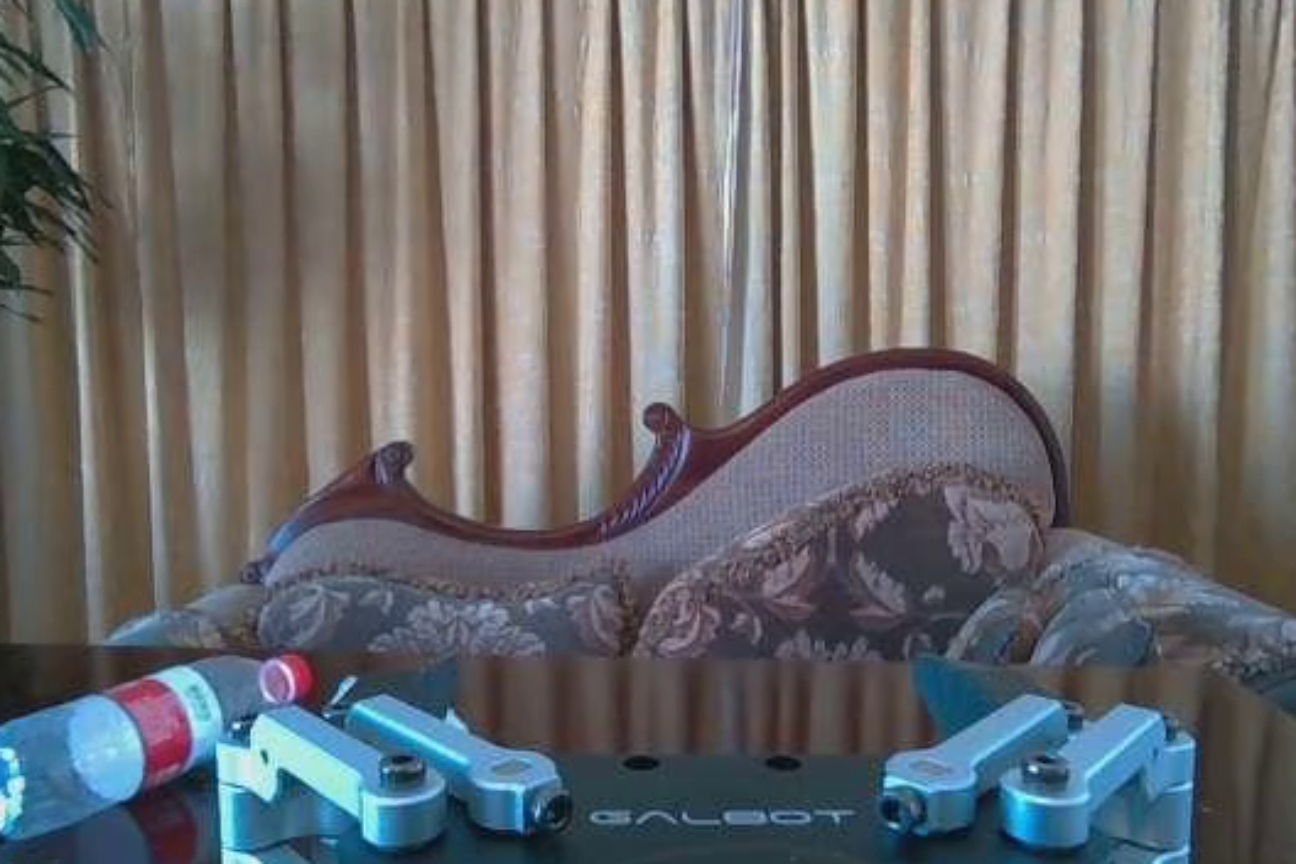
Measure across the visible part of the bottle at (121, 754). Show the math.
True size ≈ 5.9 cm
Opposite edges: (101, 693), (134, 793)
Size in the image = √((134 − 101)² + (793 − 693)²) = 105 px
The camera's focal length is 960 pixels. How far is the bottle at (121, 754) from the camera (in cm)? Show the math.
Depth = focal length × true size / size in the image = 960 × 5.9 / 105 = 53.9 cm
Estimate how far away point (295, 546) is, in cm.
201.4
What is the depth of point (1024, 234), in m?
2.44
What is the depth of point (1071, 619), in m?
1.25
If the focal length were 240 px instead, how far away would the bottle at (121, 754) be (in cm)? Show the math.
Depth = focal length × true size / size in the image = 240 × 5.9 / 105 = 13.5 cm
